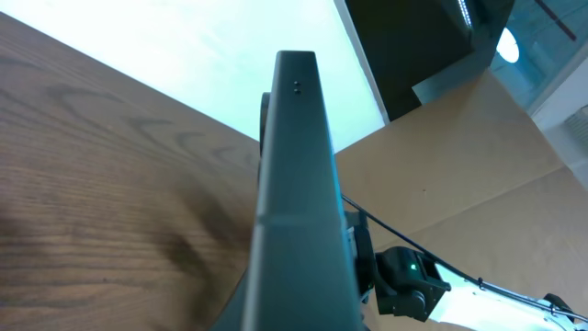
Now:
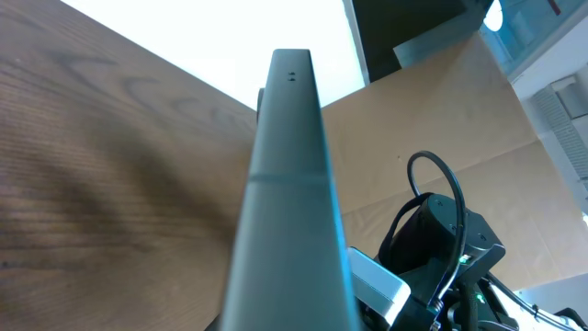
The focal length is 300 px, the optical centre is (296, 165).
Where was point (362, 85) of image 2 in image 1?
[382, 125]
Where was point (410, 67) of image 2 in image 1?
[429, 104]
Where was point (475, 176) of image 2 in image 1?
[503, 205]
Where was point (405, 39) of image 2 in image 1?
[422, 78]
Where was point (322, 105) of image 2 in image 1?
[346, 145]
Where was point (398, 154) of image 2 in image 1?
[423, 188]
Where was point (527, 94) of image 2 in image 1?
[558, 120]
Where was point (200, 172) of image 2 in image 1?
[240, 210]
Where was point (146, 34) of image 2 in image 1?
[194, 96]
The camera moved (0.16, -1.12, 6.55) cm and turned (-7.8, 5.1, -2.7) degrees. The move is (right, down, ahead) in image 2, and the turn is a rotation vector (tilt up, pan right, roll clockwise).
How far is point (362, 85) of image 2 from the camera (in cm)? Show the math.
Match in image 1: (382, 125)
Lens distortion: small
Corrected for the turn = (382, 125) rotated by (7.8, -5.1, 2.7) degrees = (358, 87)
Disparity in x = 358 − 362 = -4 px, too small to triangulate
Estimated depth ≈ 110.3 cm
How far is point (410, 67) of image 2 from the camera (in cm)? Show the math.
Match in image 1: (429, 104)
Lens distortion: small
Corrected for the turn = (429, 104) rotated by (7.8, -5.1, 2.7) degrees = (406, 69)
Disparity in x = 406 − 410 = -4 px, too small to triangulate
Estimated depth ≈ 105.8 cm
